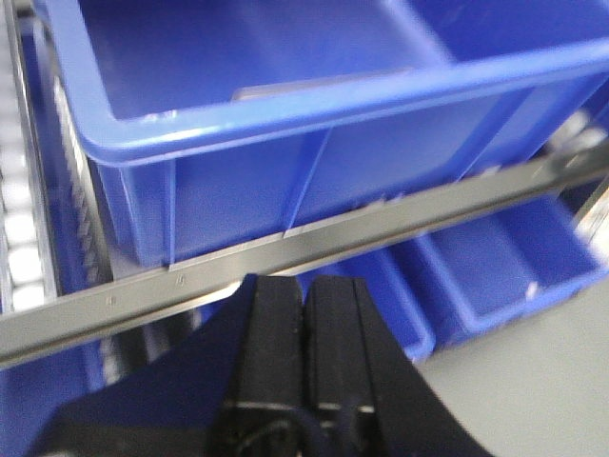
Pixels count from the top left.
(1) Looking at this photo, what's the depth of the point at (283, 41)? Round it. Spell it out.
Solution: fifty-four centimetres
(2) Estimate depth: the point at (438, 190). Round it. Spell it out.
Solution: forty-eight centimetres
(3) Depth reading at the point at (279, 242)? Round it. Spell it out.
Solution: forty-one centimetres
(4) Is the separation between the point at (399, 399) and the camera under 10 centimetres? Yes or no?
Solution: yes
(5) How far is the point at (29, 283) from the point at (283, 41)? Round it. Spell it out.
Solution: thirty-six centimetres
